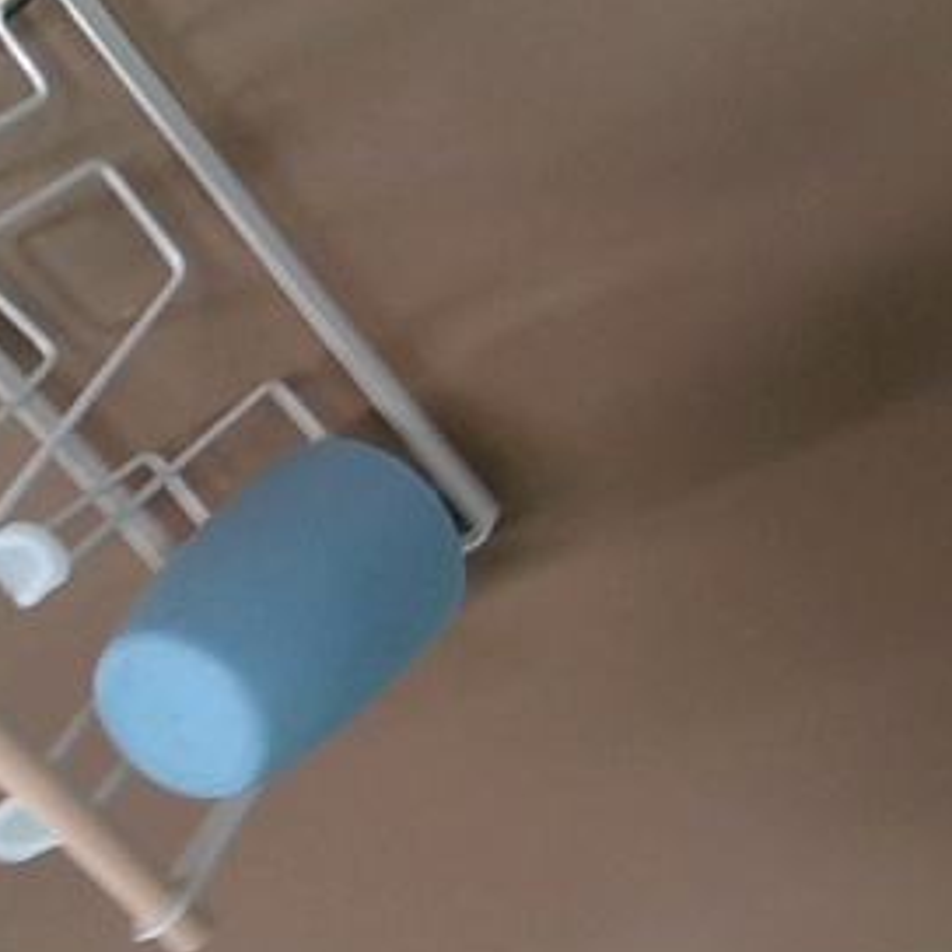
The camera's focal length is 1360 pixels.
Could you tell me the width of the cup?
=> Approx. 7.0 centimeters.
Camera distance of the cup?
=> Approx. 37.9 centimeters.
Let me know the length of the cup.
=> Approx. 12.8 centimeters.
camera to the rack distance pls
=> Approx. 45.5 centimeters.
